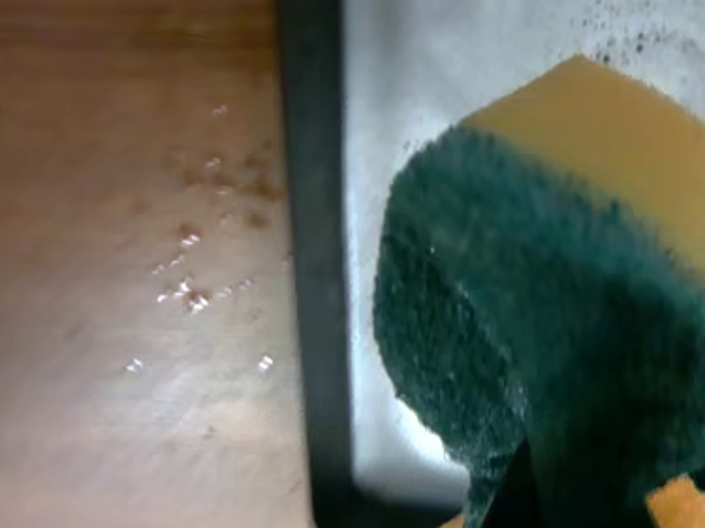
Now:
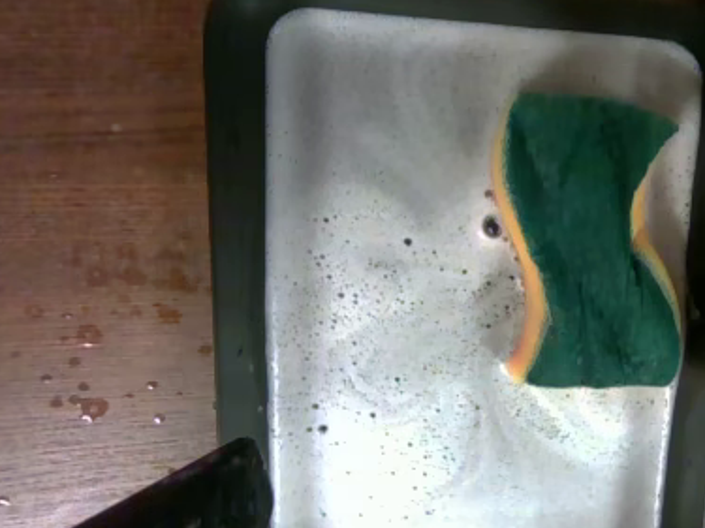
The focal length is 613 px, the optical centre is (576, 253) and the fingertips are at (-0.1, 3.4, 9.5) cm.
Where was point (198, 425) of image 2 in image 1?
[284, 327]
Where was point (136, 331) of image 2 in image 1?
[228, 233]
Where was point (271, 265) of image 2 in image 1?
[351, 182]
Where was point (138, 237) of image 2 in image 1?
[225, 143]
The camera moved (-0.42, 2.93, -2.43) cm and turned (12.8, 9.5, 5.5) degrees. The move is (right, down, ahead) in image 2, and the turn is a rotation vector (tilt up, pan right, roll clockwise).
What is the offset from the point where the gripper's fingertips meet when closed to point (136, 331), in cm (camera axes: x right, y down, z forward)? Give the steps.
In image 1: (228, 233)
Lens distortion: small
Without the rotation = (228, 233) rotated by (-12.8, -9.5, -5.5) degrees = (73, 422)
Parallax in y = 422 - 331 = 91 px
Pixels from centre = 422 - 253 = 169 px
Depth = (focal length * move down - pixels from centre * move ahead) / parallax = (613 * 2.93 - 169 * (-2.43)) / 91 = (1796.09 - (-410.67)) / 91 = 2206.76 / 91 = 24.3 cm
Right of the camera: about -17.7 cm
Down from the camera: about 3.2 cm
Offset = (right, down, depth) - fingertips = (-17.7, 3.2, 24.3) - (-0.1, 3.4, 9.5) = (-17.6, -0.2, 14.8) cm
Would the fingertips close on that exact spot? no
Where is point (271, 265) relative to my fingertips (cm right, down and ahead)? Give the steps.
In image 1: (351, 182)
Lens distortion: small
Without the rotation = (351, 182) rotated by (-12.8, -9.5, -5.5) degrees = (226, 348)
Parallax in y = 348 - 265 = 83 px
Pixels from centre = 348 - 253 = 95 px
Depth = (focal length * move down - pixels from centre * move ahead) / parallax = (613 * 2.93 - 95 * (-2.43)) / 83 = (1796.09 - (-230.85)) / 83 = 2026.94 / 83 = 24.4 cm
Right of the camera = (x - centre x) * depth / focal length = (271 - 576) * 24.4 / 613 = -12.1 cm
Down from the camera = (y - centre y) * depth / focal length = (265 - 253) * 24.4 / 613 = 0.5 cm
Offset = (right, down, depth) - fingertips = (-12.1, 0.5, 24.4) - (-0.1, 3.4, 9.5) = (-12.0, -2.9, 14.9) cm
Would the fingertips close on that exact spot? no
